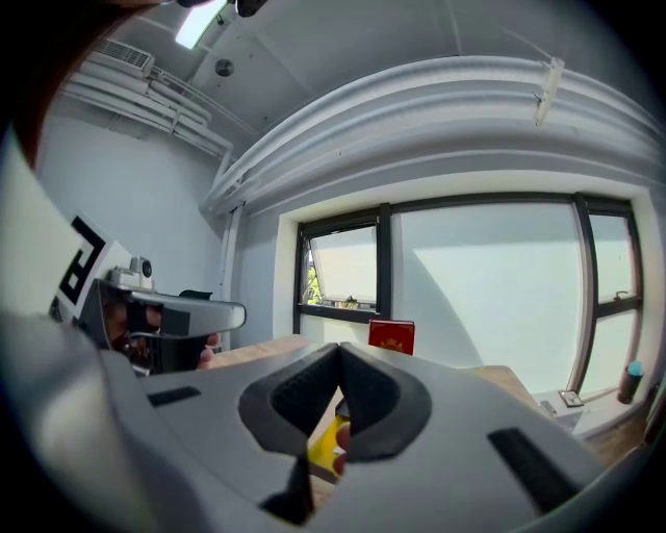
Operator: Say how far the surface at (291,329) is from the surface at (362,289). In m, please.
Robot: The segment joining the surface at (291,329) and the surface at (362,289) has a length of 0.81 m.
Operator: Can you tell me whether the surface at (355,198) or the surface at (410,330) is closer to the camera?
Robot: Of the surface at (355,198) and the surface at (410,330), the shallower in depth is the surface at (410,330).
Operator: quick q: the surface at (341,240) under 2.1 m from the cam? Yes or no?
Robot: Yes
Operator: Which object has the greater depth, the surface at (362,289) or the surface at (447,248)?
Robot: Between the surface at (362,289) and the surface at (447,248), the one lying at greater depth is the surface at (362,289).
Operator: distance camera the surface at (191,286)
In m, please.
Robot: The surface at (191,286) has a depth from the camera of 1.42 m.
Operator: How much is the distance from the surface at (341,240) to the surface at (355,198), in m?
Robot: The surface at (355,198) lies at a distance from the surface at (341,240) of about 0.53 m.
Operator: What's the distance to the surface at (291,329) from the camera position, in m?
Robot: The scene depth at the surface at (291,329) is 1.47 m.
